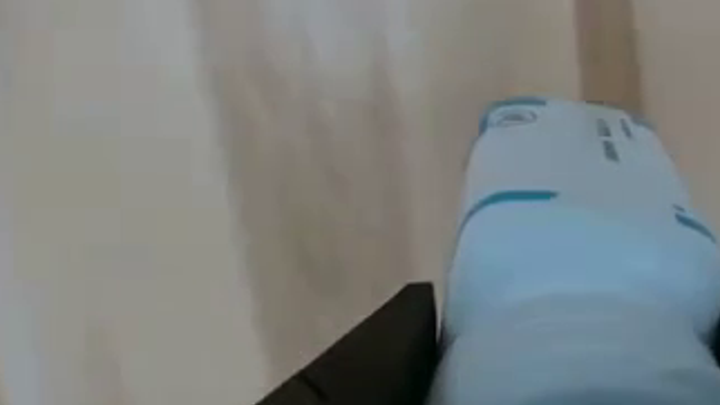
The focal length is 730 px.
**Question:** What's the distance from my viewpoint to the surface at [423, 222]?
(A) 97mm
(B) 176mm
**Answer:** (B) 176mm

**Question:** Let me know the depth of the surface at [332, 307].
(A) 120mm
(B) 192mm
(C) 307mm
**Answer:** (B) 192mm

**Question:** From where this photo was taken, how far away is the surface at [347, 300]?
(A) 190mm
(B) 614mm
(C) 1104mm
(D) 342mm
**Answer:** (A) 190mm

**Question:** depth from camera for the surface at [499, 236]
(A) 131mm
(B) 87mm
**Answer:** (B) 87mm

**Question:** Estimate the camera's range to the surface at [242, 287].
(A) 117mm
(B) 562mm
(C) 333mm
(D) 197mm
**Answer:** (D) 197mm

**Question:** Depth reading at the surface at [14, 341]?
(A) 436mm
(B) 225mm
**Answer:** (B) 225mm

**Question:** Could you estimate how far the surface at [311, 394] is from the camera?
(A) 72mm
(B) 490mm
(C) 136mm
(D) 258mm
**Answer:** (A) 72mm

